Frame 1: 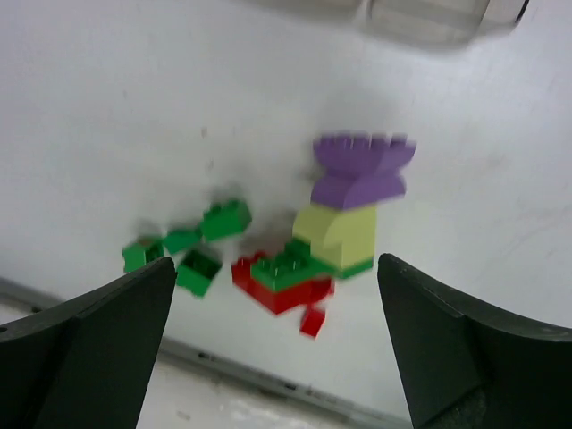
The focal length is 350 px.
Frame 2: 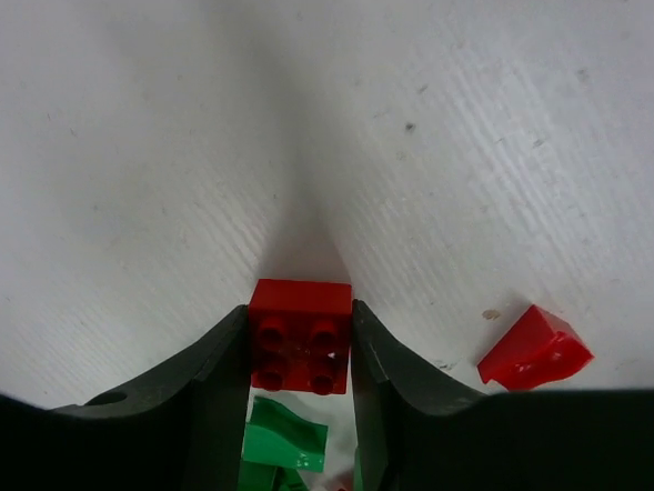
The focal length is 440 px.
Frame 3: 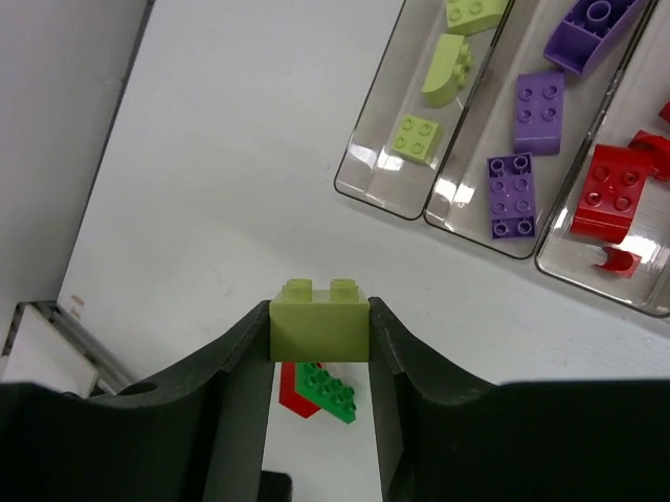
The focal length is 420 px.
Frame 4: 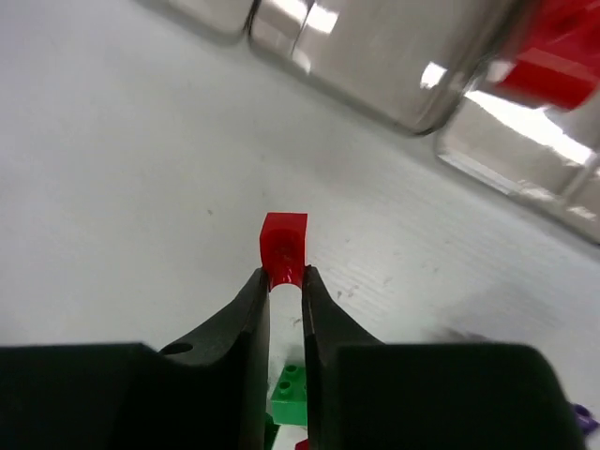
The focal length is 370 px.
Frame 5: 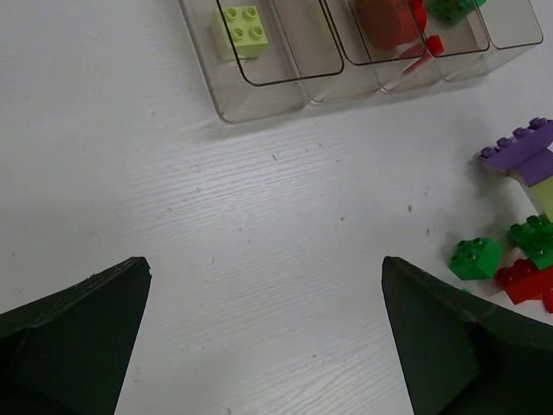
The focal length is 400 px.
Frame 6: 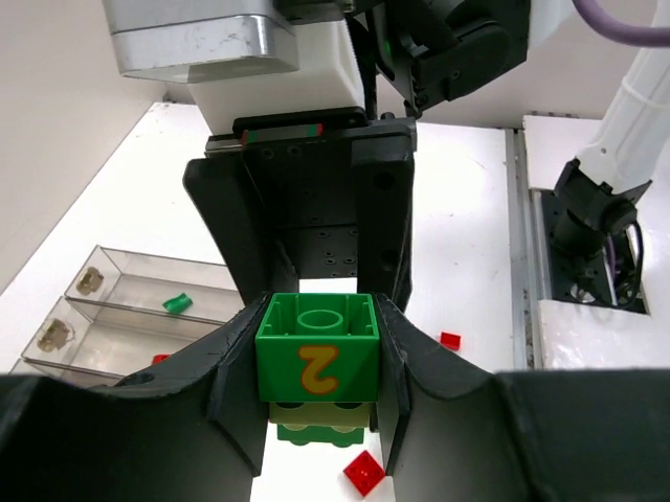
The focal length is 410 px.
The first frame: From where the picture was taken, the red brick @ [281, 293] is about 252 millimetres away.
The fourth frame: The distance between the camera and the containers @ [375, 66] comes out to 187 millimetres.
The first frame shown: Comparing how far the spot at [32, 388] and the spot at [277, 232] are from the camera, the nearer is the spot at [32, 388].
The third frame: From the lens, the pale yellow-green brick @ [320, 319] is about 131 millimetres away.
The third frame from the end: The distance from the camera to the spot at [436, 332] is 222 millimetres.
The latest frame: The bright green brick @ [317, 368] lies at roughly 105 millimetres from the camera.
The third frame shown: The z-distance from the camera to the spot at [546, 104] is 294 millimetres.
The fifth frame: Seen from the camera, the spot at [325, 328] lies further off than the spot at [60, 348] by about 201 millimetres.
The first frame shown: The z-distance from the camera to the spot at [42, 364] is 69 millimetres.
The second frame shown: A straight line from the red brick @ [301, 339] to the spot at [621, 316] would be 108 millimetres long.
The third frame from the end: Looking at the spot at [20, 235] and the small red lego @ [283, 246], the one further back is the spot at [20, 235].
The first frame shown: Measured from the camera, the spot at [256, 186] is 288 millimetres away.
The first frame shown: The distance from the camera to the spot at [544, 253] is 273 millimetres.
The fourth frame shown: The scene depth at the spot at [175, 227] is 241 millimetres.
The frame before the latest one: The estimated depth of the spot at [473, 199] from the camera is 379 millimetres.
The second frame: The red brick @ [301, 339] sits 139 millimetres from the camera.
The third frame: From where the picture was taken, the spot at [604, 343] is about 291 millimetres away.
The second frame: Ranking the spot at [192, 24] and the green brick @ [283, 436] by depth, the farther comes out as the green brick @ [283, 436].
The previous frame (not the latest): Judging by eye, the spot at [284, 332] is 280 millimetres from the camera.
